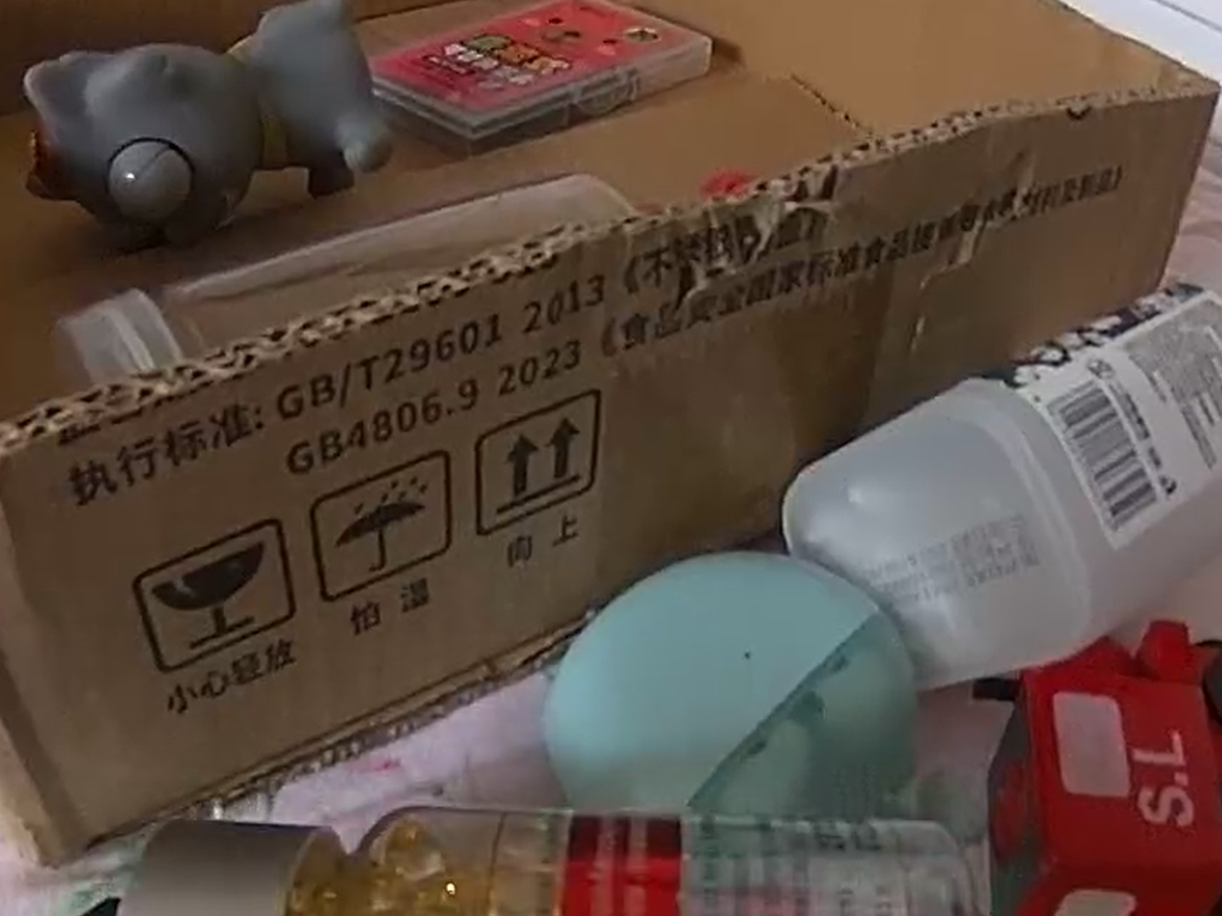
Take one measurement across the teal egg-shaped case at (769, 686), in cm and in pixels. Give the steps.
Real size ≈ 5.7 cm
Edges: (550, 676), (917, 693)
Size in pixels = √((917 - 550)² + (693 - 676)²) = 367 px
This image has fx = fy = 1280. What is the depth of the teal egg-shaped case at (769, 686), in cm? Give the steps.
Depth = focal length · real size / size in pixels = 1280 · 5.7 / 367 = 19.9 cm
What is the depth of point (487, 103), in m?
0.298
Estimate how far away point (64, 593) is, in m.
0.144
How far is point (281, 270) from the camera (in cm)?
18.2
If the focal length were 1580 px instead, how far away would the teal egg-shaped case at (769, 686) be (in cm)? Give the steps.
Depth = focal length · real size / size in pixels = 1580 · 5.7 / 367 = 24.5 cm
